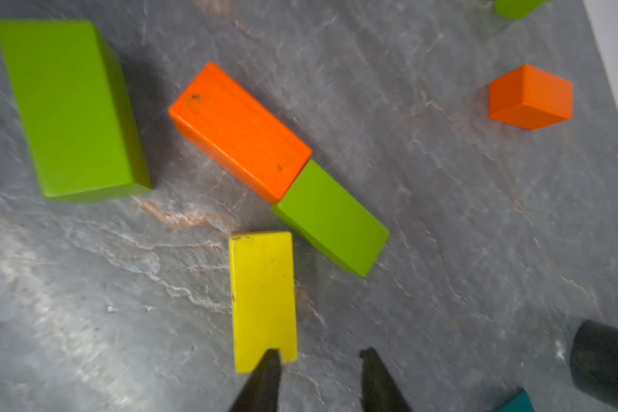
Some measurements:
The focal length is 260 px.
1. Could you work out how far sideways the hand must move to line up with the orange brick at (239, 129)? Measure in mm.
It's 37 mm to the left.
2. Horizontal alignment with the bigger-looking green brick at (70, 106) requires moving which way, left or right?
From what I can see, left.
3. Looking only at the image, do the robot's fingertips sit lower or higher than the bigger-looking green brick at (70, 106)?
In the image, the robot's fingertips appear lower than the bigger-looking green brick at (70, 106).
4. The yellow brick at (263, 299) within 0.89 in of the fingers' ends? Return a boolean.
false
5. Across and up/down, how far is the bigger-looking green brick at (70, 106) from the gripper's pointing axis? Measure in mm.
You'd move 94 mm to the left and 81 mm up.
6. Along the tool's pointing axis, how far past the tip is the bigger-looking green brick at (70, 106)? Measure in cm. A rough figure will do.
4 cm.
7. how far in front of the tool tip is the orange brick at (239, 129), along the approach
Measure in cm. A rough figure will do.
About 6 cm.
